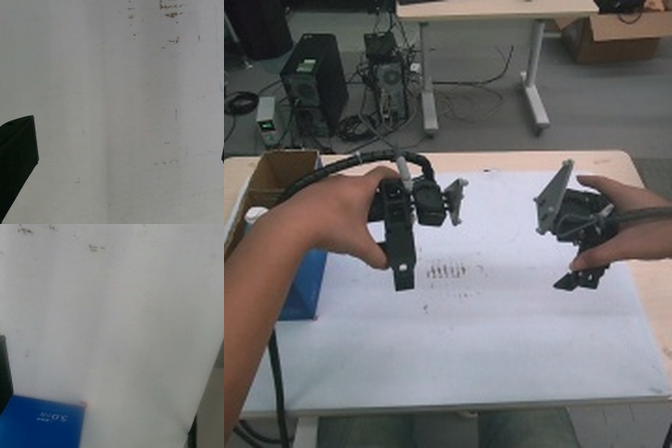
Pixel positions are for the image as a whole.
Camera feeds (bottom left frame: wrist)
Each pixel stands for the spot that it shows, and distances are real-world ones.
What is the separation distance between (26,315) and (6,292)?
32 mm

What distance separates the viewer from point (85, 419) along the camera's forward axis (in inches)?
13.14

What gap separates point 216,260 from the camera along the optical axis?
26.4 centimetres

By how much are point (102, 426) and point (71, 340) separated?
12.6 cm

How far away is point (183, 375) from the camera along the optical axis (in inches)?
12.24

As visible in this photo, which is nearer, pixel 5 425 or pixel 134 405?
pixel 5 425

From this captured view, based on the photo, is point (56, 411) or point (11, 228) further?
point (56, 411)

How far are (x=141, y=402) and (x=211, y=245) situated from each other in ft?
0.641

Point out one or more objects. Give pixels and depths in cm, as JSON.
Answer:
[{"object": "blue box", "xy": [31, 439], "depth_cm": 26.1}]

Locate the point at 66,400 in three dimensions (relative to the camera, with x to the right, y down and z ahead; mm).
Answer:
(-57, 81, 323)

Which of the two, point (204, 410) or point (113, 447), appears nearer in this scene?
point (113, 447)

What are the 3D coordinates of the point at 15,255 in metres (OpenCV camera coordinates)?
(-0.099, -0.082, 0.262)

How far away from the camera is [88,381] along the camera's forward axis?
314mm

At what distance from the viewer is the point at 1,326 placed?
11.37 inches

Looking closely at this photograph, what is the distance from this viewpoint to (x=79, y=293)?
27.6cm

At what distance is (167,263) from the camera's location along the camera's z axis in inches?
10.43

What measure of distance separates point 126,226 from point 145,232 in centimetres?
2.0

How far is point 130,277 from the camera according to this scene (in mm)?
270
